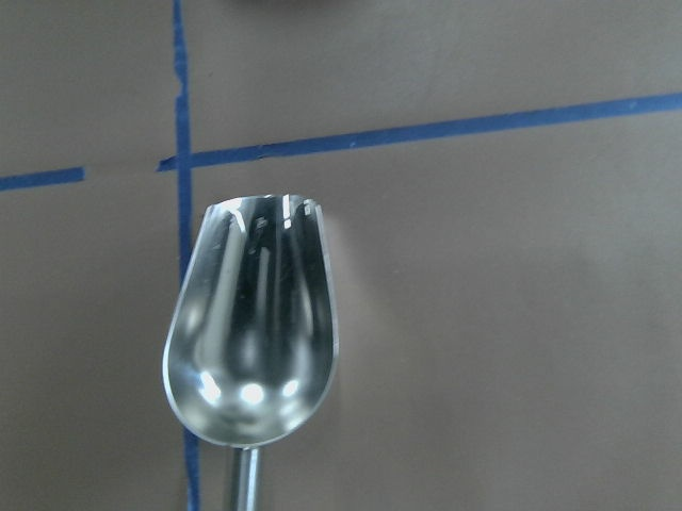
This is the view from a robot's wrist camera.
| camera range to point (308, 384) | 0.285 m |
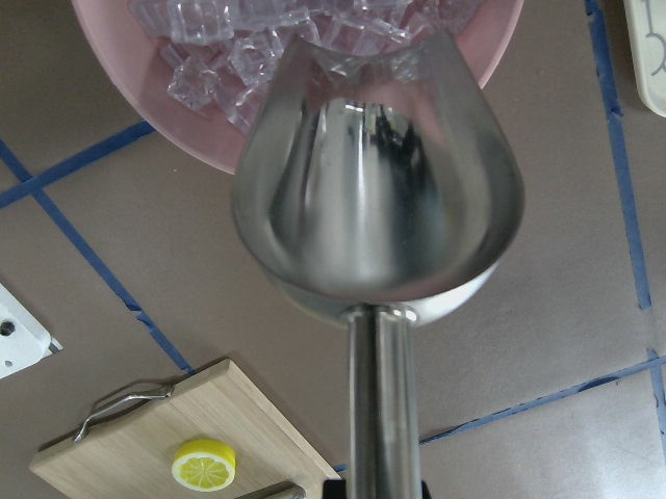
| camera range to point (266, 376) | 0.447 m |
